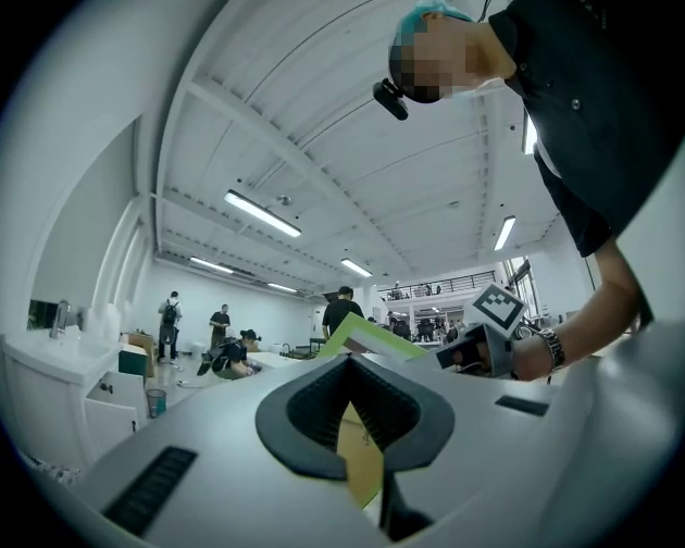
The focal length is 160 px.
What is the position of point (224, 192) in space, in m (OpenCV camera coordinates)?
(-1.774, -1.208, 2.000)

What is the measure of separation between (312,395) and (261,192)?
262.3 centimetres

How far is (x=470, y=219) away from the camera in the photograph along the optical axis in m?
2.383

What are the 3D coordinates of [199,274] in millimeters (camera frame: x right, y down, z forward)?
(-4227, 25, 3964)

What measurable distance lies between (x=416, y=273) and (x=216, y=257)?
18.065 feet

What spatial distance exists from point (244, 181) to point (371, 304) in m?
4.166

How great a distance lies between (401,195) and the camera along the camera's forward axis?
81.96 inches

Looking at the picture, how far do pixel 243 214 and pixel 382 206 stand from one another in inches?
92.17

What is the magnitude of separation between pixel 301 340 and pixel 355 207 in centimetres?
468.6

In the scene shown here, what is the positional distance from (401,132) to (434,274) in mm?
3853

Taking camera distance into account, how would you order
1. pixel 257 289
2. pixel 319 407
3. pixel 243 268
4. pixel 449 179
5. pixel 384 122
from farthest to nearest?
1. pixel 257 289
2. pixel 243 268
3. pixel 449 179
4. pixel 384 122
5. pixel 319 407

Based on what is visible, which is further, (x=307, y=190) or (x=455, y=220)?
(x=455, y=220)

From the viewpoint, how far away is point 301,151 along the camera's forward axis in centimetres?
150.2

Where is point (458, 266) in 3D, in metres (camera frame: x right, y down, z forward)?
(3.212, -0.192, 3.957)

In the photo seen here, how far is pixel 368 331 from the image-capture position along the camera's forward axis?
227mm

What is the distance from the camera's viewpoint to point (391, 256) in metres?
3.553

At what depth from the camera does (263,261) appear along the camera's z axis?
4.373 metres

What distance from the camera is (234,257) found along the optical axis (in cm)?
409.9

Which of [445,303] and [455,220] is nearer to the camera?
[455,220]

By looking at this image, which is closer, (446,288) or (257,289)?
(446,288)

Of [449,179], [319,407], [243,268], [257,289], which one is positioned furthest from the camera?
[257,289]

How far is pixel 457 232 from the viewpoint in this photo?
2779 millimetres

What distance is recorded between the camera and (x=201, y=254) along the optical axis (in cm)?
345.8
